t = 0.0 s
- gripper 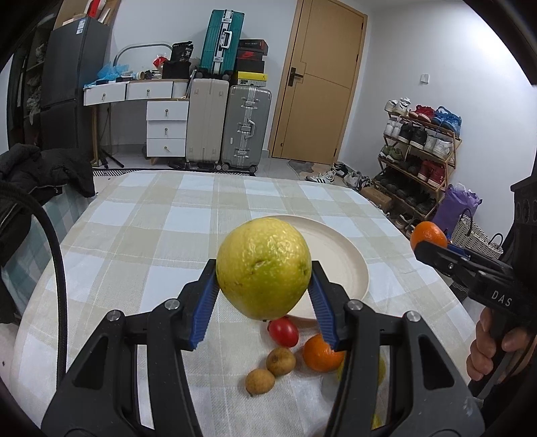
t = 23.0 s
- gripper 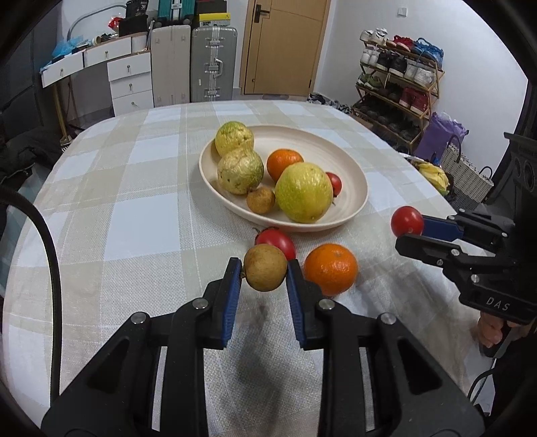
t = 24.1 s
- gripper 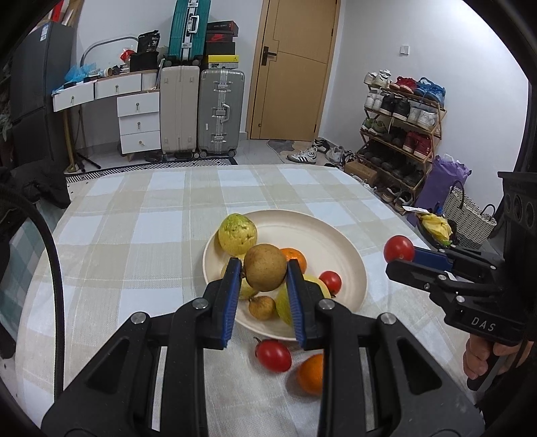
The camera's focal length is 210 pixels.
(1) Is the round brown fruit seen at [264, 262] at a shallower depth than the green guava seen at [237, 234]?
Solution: Yes
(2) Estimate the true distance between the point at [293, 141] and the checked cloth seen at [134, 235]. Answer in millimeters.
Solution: Approx. 3149 millimetres
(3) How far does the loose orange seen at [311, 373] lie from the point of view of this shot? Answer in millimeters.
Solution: Approx. 147 millimetres
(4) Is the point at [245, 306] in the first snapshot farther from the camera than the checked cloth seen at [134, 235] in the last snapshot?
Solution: No
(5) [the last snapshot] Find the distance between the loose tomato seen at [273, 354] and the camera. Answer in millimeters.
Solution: Approx. 168 millimetres
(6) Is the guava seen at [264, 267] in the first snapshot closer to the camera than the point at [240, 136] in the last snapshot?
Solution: Yes
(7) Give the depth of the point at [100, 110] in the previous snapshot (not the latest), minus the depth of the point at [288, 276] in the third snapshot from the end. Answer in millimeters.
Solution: 1649 millimetres
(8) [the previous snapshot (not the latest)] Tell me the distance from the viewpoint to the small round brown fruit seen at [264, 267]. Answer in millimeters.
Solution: Approx. 116 millimetres
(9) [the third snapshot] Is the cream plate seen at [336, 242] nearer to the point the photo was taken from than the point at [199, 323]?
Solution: No
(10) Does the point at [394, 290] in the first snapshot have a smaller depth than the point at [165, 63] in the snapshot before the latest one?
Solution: Yes
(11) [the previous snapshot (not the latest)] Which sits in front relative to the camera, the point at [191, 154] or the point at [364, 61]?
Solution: The point at [191, 154]
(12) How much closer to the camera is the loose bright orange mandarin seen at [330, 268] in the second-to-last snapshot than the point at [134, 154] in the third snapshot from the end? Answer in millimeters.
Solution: 1999 millimetres
